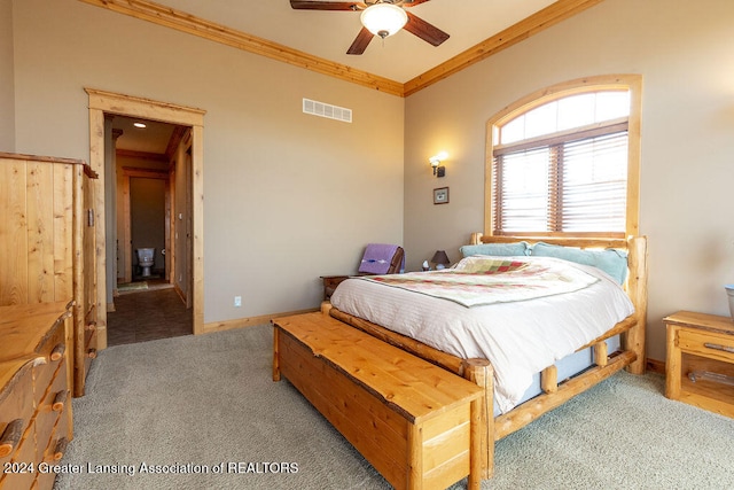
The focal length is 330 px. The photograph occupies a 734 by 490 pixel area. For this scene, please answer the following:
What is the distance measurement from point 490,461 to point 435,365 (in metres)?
0.45

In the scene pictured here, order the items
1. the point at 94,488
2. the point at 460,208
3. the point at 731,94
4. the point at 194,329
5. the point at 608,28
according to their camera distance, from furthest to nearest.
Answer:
the point at 460,208, the point at 194,329, the point at 608,28, the point at 731,94, the point at 94,488

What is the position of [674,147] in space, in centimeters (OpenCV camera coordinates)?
(236, -75, 253)

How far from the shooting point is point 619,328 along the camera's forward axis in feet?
7.77

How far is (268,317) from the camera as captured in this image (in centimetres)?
402

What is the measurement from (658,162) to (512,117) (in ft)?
4.92

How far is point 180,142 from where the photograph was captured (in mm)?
5496

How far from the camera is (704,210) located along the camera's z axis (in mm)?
2400

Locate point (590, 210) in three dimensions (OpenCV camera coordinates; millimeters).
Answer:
(2071, -319, 3061)

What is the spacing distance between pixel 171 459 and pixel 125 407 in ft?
2.39

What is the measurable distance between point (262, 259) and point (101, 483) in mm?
2649

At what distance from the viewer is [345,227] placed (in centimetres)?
461

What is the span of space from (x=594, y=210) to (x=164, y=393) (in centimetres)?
381

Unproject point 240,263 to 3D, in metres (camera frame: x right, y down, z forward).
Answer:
(-1.46, 0.21, 3.80)

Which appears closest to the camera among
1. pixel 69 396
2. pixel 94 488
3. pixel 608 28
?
pixel 94 488

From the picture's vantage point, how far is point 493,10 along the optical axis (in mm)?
3268

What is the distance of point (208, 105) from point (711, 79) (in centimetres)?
438

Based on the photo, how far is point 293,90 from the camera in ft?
13.5

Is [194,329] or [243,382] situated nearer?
[243,382]

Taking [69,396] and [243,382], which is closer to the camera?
[69,396]

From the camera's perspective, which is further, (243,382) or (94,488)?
(243,382)

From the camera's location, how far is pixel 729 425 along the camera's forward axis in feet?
6.21

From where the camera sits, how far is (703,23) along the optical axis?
7.88 ft
